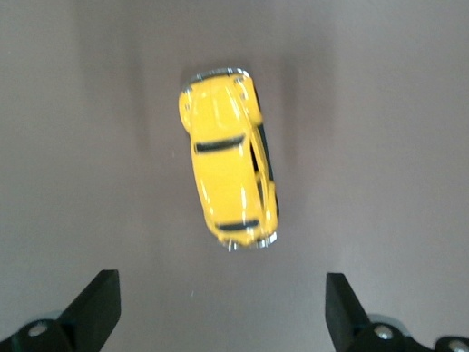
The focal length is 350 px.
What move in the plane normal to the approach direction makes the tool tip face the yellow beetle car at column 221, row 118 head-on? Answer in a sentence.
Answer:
Lining the jaws up with the yellow beetle car requires a translation of 0.4 centimetres to the left and 7.4 centimetres up.
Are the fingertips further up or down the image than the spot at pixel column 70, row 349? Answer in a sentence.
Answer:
The fingertips are further up in the image.
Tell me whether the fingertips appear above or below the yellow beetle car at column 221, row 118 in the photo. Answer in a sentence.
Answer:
In the photo, the fingertips are below the yellow beetle car at column 221, row 118.
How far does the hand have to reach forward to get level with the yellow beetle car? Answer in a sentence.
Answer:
For the fingertips to be even with the yellow beetle car, the arm must advance 3.8 centimetres.
